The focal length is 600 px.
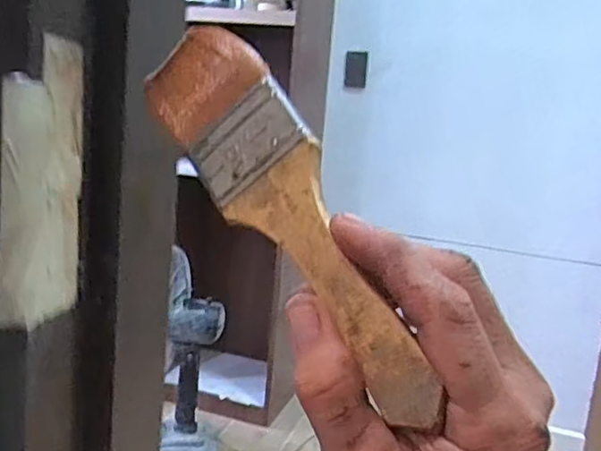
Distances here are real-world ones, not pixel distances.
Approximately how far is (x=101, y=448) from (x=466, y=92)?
83.65 inches

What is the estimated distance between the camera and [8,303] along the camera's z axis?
9.95 inches

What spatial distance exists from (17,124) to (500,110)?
2.166 meters

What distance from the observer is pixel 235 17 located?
189.0 centimetres

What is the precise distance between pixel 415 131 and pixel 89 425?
215.0 centimetres

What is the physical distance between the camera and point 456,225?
2399 mm

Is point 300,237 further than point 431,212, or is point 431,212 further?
point 431,212

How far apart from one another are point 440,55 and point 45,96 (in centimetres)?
212.3

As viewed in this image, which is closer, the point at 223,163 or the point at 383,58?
the point at 223,163

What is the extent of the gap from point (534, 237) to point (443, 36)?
811 mm

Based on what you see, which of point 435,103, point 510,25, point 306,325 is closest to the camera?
point 306,325

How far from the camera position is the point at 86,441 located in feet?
1.022

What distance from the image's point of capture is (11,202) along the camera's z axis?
0.244 m

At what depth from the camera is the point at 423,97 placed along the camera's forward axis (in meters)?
2.280

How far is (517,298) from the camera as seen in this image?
7.219 feet

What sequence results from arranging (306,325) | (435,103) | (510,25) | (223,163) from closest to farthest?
(306,325) → (223,163) → (510,25) → (435,103)

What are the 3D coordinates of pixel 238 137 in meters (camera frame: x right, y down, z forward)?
(-0.023, -0.033, 0.225)

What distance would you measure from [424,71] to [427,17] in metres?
0.188

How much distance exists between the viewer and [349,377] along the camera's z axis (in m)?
0.189

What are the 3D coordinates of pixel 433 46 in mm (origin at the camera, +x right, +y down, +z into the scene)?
(482, -651, 2193)

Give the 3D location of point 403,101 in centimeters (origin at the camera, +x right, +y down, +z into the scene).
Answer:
(39.4, -47.3, 230.4)

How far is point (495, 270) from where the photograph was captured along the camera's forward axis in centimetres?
216.0
